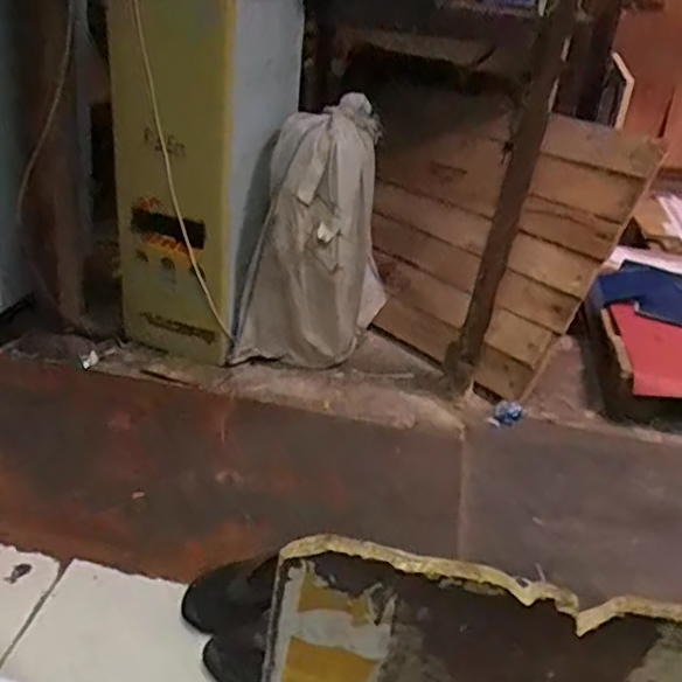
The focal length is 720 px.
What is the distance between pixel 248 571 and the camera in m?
1.078

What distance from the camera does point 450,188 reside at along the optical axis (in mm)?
1835

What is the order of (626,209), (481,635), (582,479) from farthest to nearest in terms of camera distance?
(626,209) → (582,479) → (481,635)

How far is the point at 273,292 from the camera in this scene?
5.258 ft

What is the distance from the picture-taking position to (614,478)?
1.465 metres

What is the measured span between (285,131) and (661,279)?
1.252m

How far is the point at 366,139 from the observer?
146.5 centimetres

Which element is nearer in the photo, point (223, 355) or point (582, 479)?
point (582, 479)

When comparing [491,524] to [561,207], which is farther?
[561,207]

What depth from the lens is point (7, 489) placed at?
135.6 cm

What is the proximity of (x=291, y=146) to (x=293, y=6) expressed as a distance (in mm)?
281

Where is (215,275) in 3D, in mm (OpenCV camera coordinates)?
(-280, -147, 1601)

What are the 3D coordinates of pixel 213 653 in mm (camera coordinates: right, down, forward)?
(-177, 432, 991)

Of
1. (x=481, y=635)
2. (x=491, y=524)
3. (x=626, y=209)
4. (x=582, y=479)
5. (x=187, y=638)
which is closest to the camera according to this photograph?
(x=481, y=635)

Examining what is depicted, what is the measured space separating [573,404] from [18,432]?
1.266 metres

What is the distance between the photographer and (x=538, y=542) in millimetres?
1267

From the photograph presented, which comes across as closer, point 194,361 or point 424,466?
point 424,466

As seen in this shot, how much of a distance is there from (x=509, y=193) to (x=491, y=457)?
1.754 feet

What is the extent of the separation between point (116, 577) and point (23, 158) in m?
0.788

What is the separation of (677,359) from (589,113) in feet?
2.852

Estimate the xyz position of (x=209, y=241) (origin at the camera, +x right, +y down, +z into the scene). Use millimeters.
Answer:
(-286, -217, 1561)

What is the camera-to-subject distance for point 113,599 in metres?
1.079

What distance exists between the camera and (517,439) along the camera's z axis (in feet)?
5.075
